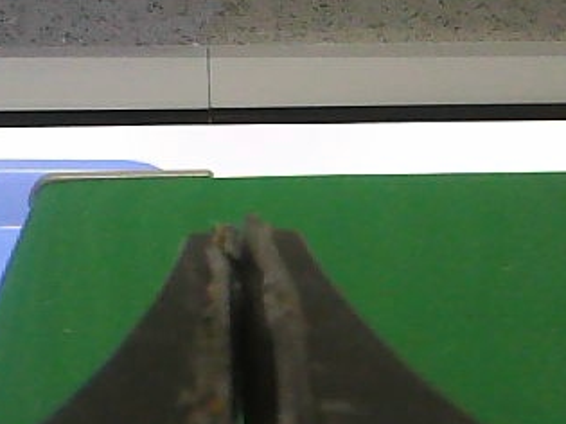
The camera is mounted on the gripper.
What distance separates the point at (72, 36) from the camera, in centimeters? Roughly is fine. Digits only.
53
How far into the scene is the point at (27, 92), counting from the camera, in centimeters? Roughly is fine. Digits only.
55
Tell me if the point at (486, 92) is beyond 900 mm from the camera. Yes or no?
no
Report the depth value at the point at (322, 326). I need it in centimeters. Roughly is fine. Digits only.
9
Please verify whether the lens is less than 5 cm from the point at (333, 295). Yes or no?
no
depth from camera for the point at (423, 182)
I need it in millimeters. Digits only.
375
